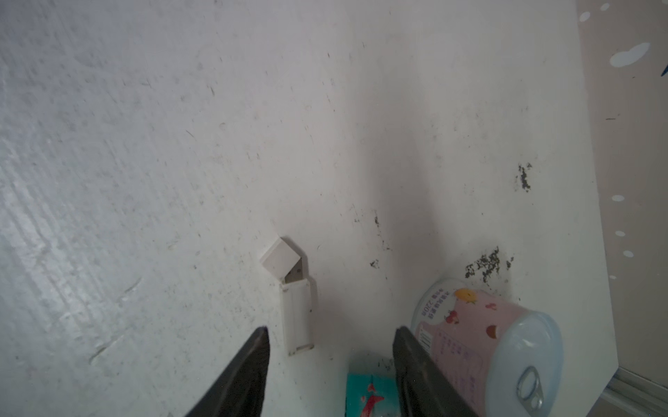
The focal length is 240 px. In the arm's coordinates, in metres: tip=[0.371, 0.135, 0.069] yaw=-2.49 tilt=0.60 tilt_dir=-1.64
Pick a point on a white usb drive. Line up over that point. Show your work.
White usb drive: at (296, 317)
Where the gripper would land: (300, 296)
Gap right in the image ≈ -0.002 m
Gap up in the image ≈ -0.012 m
Image right, in the arm's axes = (cos(yaw), sin(yaw)) = (cos(-2.49), sin(-2.49)) = (-0.795, -0.606)
Image up, in the arm's axes = (-sin(yaw), cos(yaw)) = (0.606, -0.795)
Move = gap right · image right + gap up · image up = -0.002 · (-0.795, -0.606) + (-0.012) · (0.606, -0.795) = (-0.006, 0.011) m
Target = tip + move = (0.371, 0.135) + (-0.006, 0.011) = (0.365, 0.146) m
Distance to move = √((-0.006)² + 0.011²) = 0.013 m
Already lined up (within 0.02 m)? 0.013 < 0.02, so yes
